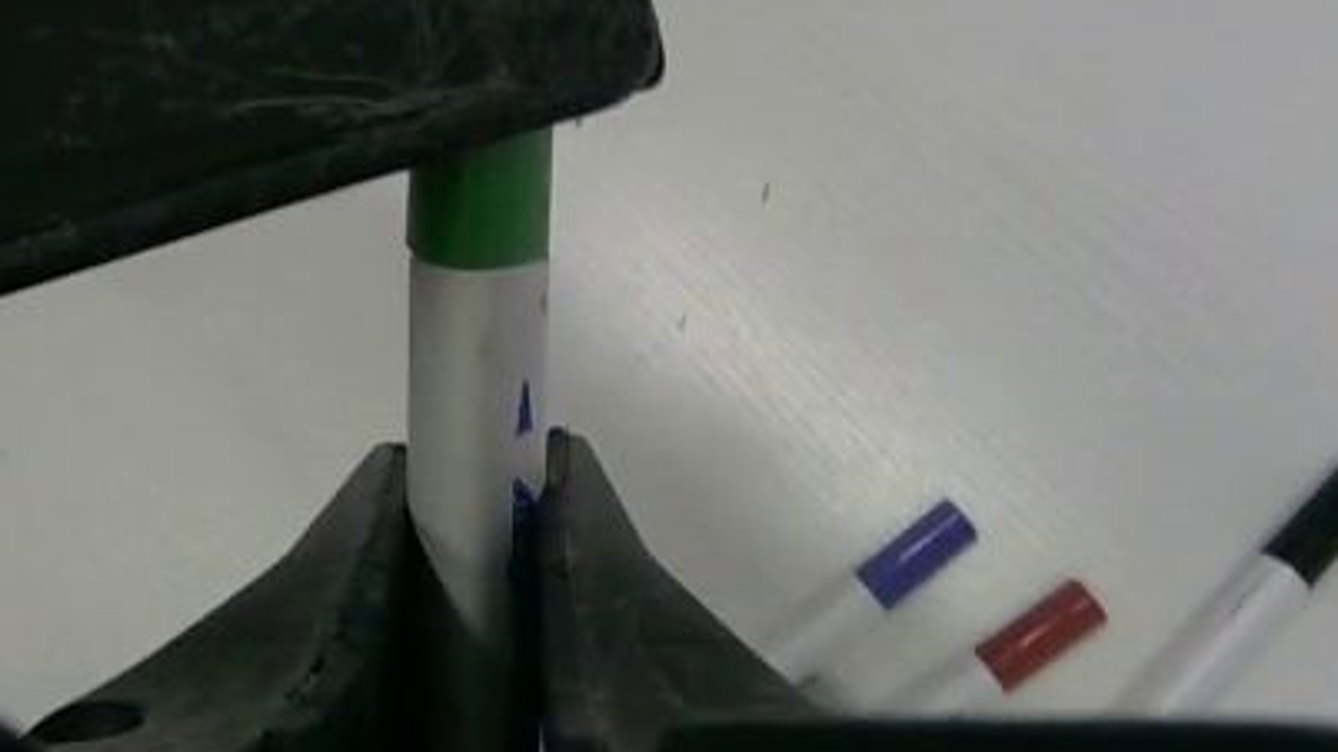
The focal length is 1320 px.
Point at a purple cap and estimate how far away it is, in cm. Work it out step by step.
Location: (940, 530)
Edge pixels: (869, 592), (965, 515)
Apparent size = √((965 - 869)² + (592 - 515)²) = 123 px
True size ≈ 3.0 cm
Distance from the camera = focal length · true size / apparent size = 1320 · 3.0 / 123 = 32.2 cm
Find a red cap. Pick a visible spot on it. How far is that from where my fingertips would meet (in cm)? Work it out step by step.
Where the fingertips would meet: at (482, 469), depth ≈ 14.9 cm
Red cap: at (1066, 613), depth ≈ 30.6 cm
Forward = object depth - fingertip depth = 30.6 - 14.9 = 15.7 cm
Right of the fingertips ≈ 13.1 cm
Down from the fingertips ≈ 5.4 cm
Total distance = √(forward² + right² + down²) = √(15.7² + 13.1² + 5.4²) = 21.1 cm
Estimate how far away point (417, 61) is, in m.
0.10
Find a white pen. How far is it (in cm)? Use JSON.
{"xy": [1249, 607], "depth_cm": 29.4}
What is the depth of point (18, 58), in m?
0.10
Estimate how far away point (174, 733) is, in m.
0.07
